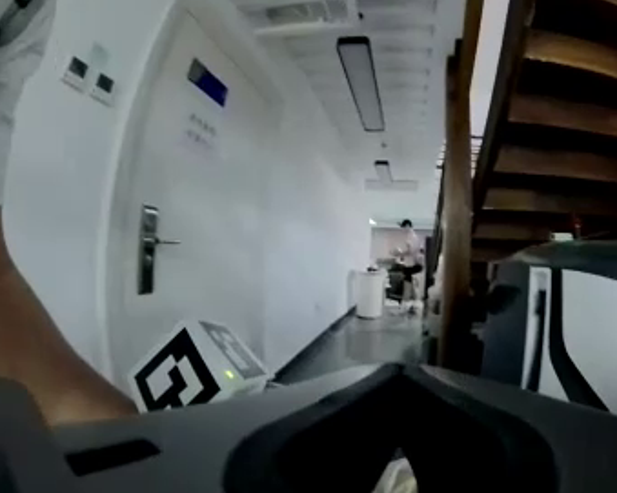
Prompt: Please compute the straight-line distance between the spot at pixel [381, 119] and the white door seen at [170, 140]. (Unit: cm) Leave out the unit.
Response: 181.6

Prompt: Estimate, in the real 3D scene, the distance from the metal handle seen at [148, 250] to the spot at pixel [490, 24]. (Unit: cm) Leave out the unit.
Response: 181.1

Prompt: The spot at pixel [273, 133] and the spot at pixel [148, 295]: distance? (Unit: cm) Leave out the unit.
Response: 137.3

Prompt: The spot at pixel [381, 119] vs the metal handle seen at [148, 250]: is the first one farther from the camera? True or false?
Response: true

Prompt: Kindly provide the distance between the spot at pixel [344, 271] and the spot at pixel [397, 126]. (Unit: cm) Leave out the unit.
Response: 228.0

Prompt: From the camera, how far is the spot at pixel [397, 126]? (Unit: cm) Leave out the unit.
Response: 304.1

